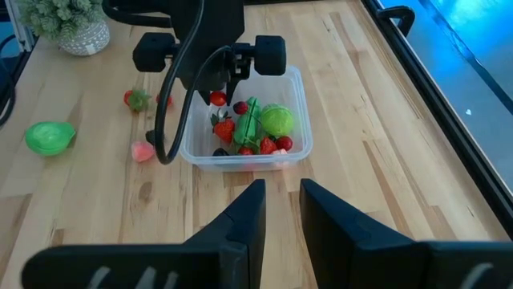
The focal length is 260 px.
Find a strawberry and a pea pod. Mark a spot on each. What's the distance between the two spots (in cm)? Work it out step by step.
Strawberry: at (223, 124), depth ≈ 39.0 cm
Pea pod: at (246, 129), depth ≈ 38.0 cm
Offset across the image ≈ 3.6 cm
Depth offset = 39.0 - 38.0 = 1.0 cm
Distance = √(offset across the image² + depth offset²) = √(3.6² + 1.0²) = 3.7 cm
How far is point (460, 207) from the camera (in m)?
0.357
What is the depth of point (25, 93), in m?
0.456
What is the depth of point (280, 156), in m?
0.336
